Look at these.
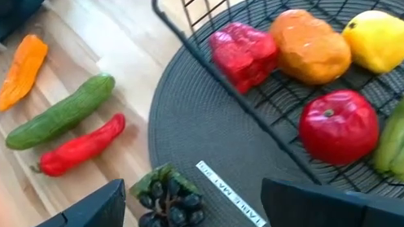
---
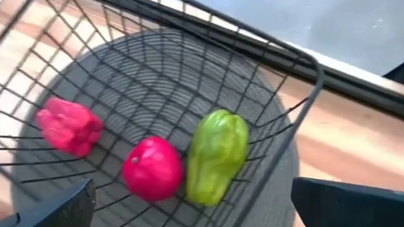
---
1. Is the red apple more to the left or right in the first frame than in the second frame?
right
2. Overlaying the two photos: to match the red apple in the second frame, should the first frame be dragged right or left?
left
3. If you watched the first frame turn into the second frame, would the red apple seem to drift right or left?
left
